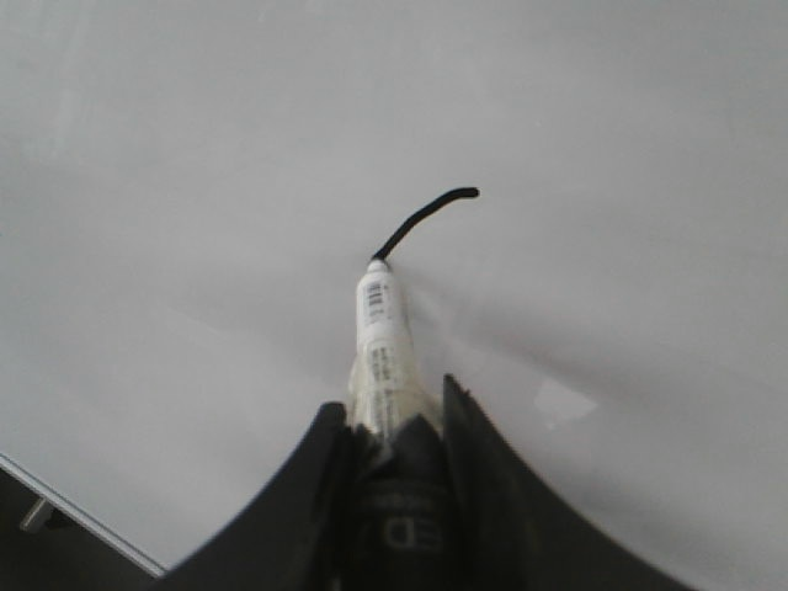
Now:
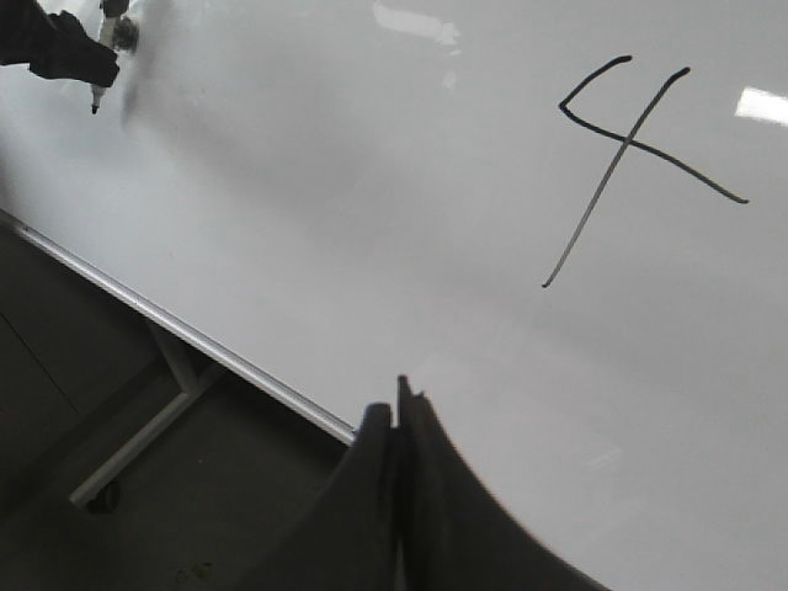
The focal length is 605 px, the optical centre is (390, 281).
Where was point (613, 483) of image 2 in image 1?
out of view
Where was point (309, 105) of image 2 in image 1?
[24, 204]
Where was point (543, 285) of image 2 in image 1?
hidden
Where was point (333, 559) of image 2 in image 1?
on the gripper
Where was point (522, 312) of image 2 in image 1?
hidden
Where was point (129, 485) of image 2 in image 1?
hidden
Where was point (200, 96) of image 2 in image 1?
out of view
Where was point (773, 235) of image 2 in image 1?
[747, 506]
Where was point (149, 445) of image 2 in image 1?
hidden
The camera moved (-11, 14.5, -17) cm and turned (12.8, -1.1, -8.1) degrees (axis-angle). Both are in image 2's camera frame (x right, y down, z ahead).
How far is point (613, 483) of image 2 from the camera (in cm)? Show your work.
Match in image 1: out of view, so can't triangulate
Depth by eye ≈ 40.2 cm
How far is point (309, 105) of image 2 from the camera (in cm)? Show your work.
Match in image 1: (24, 204)
Lens distortion: small
Corrected for the turn = (24, 204) rotated by (-12.8, 1.1, 8.1) degrees = (49, 290)
Parallax in x = 49 - 309 = -260 px
Pixels from centre = 49 - 390 = -341 px
Depth = (focal length · move right - pixels from centre · move ahead) / parallax = (605 · (-11) - (-341) · (-17)) / (-260) = (-6655 - 5797) / (-260) = -12452 / (-260) = 47.9 cm
